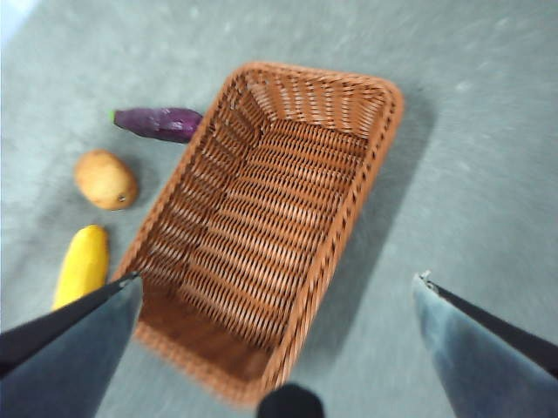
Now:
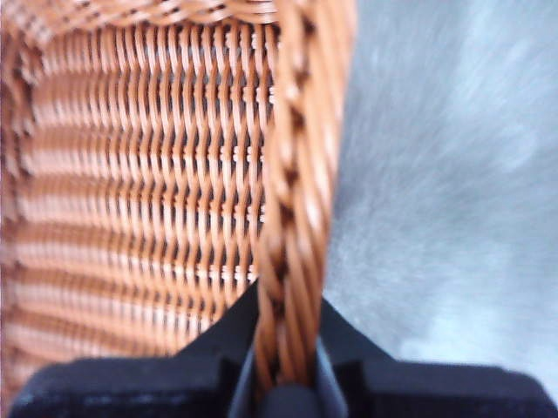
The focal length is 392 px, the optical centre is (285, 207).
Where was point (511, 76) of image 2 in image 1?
[439, 148]
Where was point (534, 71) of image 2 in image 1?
[447, 147]
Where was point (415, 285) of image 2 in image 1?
[395, 224]
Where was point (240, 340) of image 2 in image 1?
on the gripper
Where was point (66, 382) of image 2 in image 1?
on the gripper
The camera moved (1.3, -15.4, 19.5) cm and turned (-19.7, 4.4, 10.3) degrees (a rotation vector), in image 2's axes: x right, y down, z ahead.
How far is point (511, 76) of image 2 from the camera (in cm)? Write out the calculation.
Match in image 1: (439, 148)
Lens distortion: small
With the camera's turn undone = (439, 148) rotated by (19.7, -4.4, -10.3) degrees = (396, -28)
Parallax in x = 396 - 511 = -115 px
Pixels from centre = 396 - 285 = 111 px
Depth = (focal length * move right - pixels from centre * move ahead) / parallax = (392 * 1.3 - 111 * 19.5) / (-115) = (509.6 - 2164.5) / (-115) = -1654.9 / (-115) = 14.4 cm
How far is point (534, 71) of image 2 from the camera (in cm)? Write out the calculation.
Match in image 1: (447, 147)
Lens distortion: small
With the camera's turn undone = (447, 147) rotated by (19.7, -4.4, -10.3) degrees = (404, -30)
Parallax in x = 404 - 534 = -130 px
Pixels from centre = 404 - 285 = 119 px
Depth = (focal length * move right - pixels from centre * move ahead) / parallax = (392 * 1.3 - 119 * 19.5) / (-130) = (509.6 - 2320.5) / (-130) = -1810.9 / (-130) = 13.9 cm
